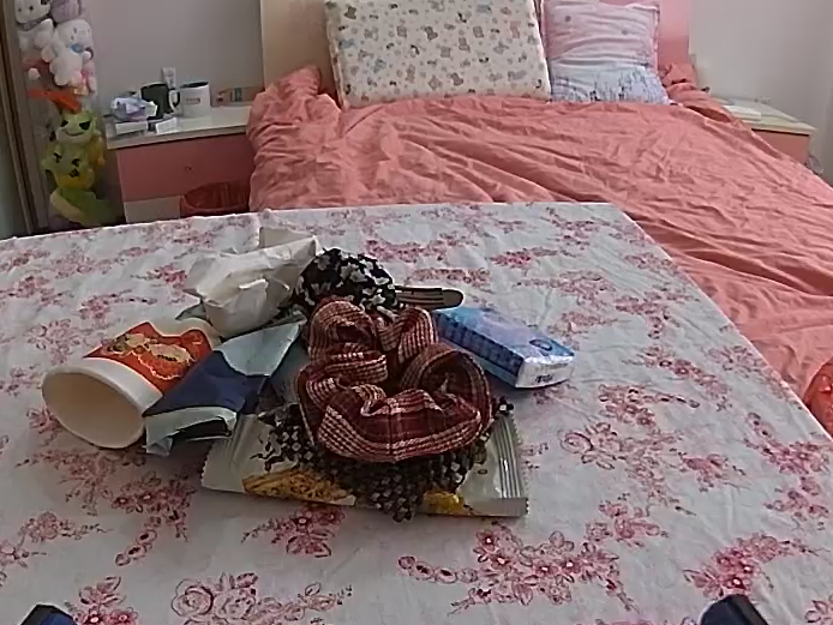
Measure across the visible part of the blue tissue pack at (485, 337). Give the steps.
True size ≈ 8.1 cm
Endpoints: (438, 313), (566, 380)
Apparent size = √((566 - 438)² + (380 - 313)²) = 144 px
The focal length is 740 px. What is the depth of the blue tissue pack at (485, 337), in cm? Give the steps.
Depth = focal length × true size / apparent size = 740 × 8.1 / 144 = 41.6 cm
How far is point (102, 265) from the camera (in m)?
0.562
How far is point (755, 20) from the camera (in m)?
2.411
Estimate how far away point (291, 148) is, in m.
1.671
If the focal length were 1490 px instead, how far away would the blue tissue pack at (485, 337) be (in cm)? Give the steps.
Depth = focal length × true size / apparent size = 1490 × 8.1 / 144 = 83.8 cm
